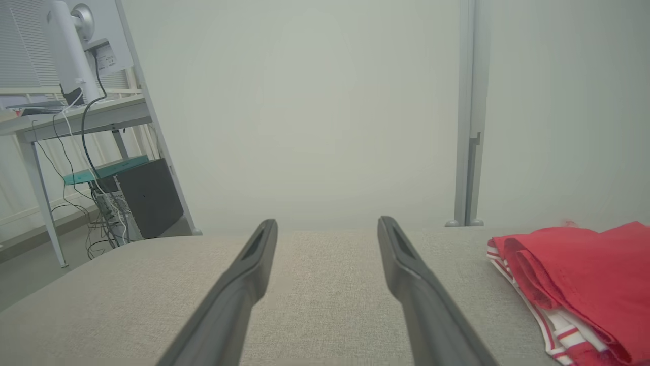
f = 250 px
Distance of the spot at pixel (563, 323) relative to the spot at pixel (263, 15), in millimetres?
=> approx 875 mm
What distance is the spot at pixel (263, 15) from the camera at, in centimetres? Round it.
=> 68 cm.
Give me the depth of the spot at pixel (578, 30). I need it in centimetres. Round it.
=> It's roughly 54 cm from the lens.
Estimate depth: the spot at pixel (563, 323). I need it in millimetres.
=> Somewhere near 232 mm.
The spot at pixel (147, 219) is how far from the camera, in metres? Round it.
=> Around 1.55 m.
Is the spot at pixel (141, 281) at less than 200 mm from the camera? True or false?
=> false
